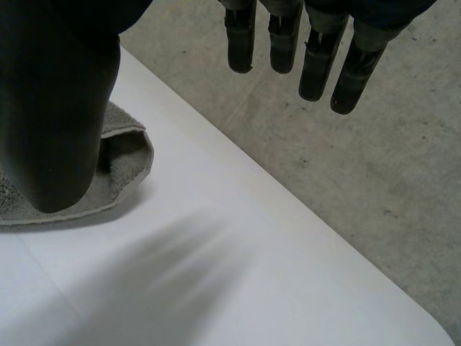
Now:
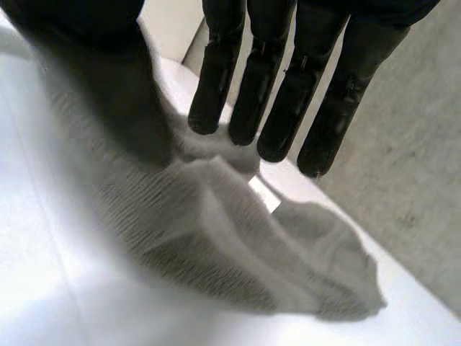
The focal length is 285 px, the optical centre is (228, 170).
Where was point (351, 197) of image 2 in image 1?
[259, 147]
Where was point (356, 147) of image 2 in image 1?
[261, 103]
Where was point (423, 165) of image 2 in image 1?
[312, 117]
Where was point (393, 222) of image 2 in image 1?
[291, 165]
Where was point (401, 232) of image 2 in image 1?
[297, 172]
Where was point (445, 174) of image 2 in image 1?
[326, 124]
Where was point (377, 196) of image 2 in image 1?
[279, 144]
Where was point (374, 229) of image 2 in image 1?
[277, 172]
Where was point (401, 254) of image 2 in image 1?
[297, 190]
